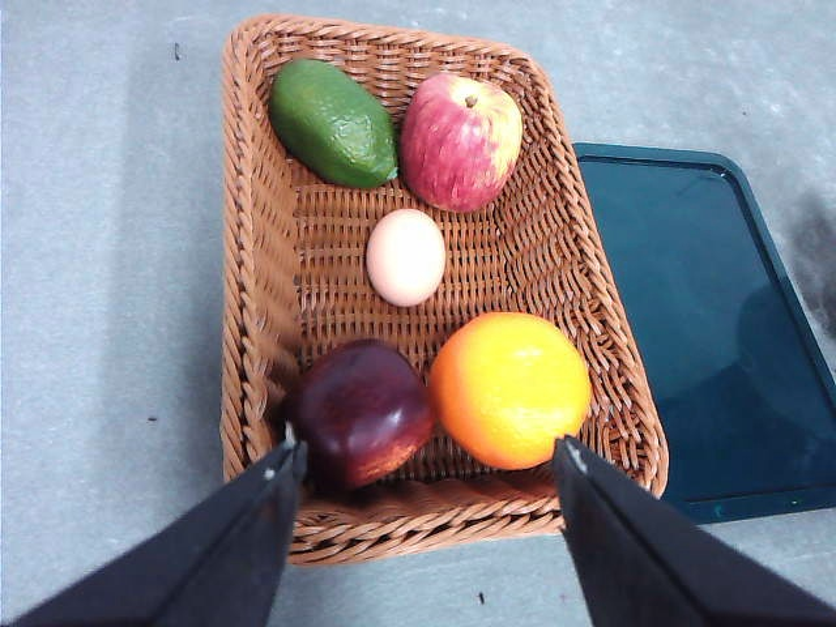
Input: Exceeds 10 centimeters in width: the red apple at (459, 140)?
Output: Nope
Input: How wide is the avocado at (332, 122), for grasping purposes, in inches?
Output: Around 2.1 inches
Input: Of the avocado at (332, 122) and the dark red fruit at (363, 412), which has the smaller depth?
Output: The dark red fruit
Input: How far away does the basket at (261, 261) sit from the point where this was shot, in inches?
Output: Around 11.2 inches
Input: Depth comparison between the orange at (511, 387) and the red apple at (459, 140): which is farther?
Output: The red apple
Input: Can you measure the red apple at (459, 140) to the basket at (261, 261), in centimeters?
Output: Around 12.3 centimeters
